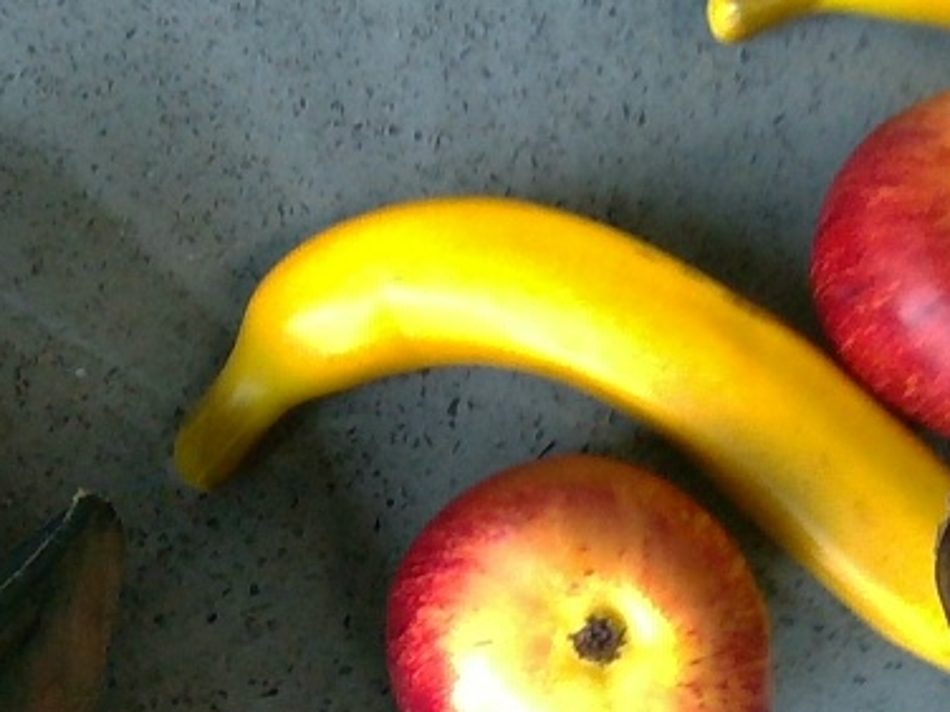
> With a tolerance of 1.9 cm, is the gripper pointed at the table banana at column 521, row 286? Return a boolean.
false
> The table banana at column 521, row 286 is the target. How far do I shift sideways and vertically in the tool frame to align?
1.2 cm to the right, 3.4 cm down
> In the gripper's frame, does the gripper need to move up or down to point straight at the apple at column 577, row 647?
down
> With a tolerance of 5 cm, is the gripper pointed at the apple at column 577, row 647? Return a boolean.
false
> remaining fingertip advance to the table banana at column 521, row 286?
11.6 cm
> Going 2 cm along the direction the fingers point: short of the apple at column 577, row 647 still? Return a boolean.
true
